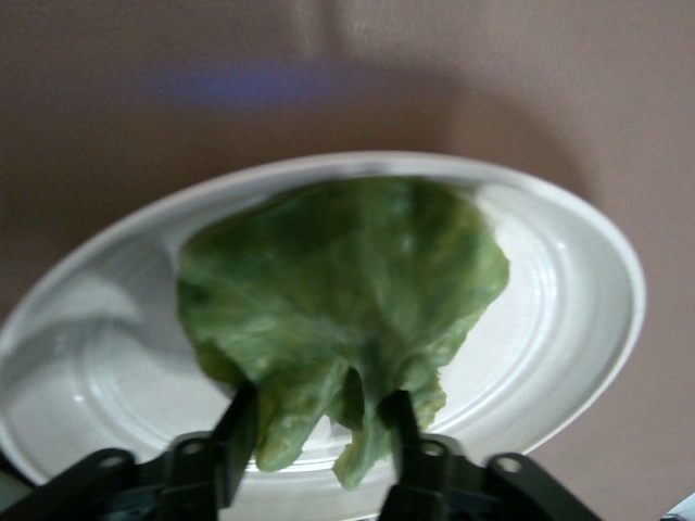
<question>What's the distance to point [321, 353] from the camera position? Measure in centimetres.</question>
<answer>13.0 cm</answer>
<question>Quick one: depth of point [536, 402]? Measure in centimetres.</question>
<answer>18.9 cm</answer>
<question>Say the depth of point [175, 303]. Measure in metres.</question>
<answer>0.123 m</answer>
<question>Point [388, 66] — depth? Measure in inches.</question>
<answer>3.6 in</answer>
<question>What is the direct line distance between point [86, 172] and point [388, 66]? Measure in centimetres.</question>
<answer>7.2 cm</answer>
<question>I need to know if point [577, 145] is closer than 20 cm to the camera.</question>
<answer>Yes</answer>
